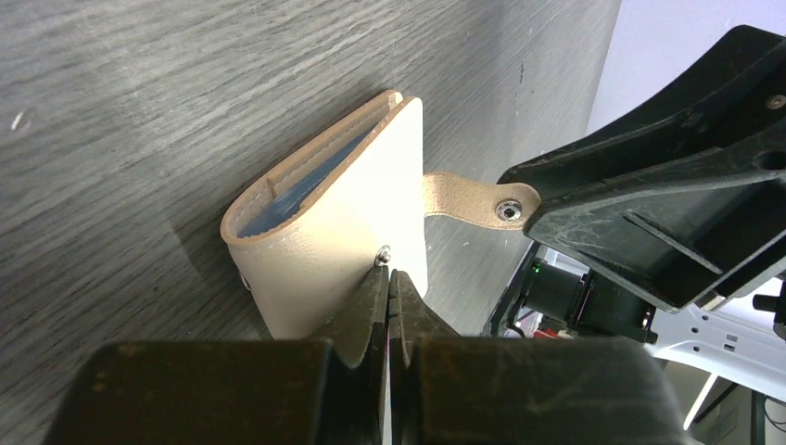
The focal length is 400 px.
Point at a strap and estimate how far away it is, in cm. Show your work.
Location: (492, 206)
Endpoints: (476, 224), (482, 182)
Size in pixels = sqrt((482 - 476)^2 + (224 - 182)^2) = 42 px
Actual size: about 1.6 cm
Distance from the camera = focal length * actual size / size in pixels = 400 * 1.6 / 42 = 15.2 cm
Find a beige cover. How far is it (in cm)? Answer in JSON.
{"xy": [304, 263], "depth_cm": 10.1}
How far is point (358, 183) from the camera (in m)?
0.11
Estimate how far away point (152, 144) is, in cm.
7.5
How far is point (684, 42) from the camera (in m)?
0.52
